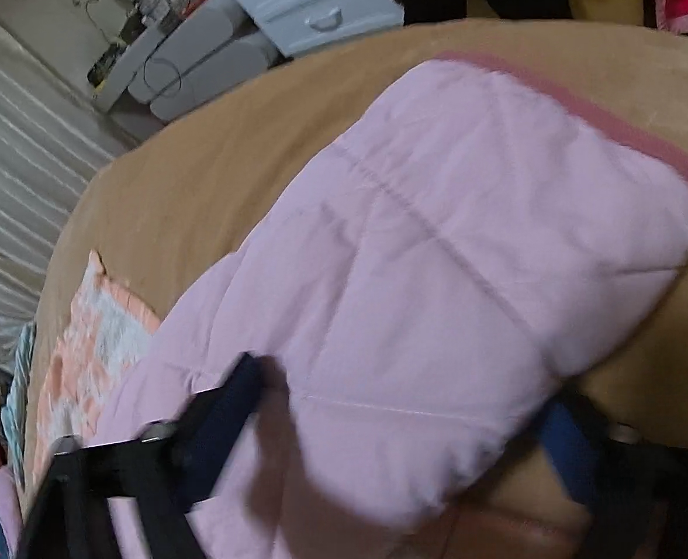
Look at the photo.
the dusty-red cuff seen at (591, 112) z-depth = 0.088 metres
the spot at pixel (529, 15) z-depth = 0.473 metres
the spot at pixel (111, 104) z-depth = 1.836 metres
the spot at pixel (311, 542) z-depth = 0.085 metres
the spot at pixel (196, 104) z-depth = 1.448 metres
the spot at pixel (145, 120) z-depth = 2.191 metres
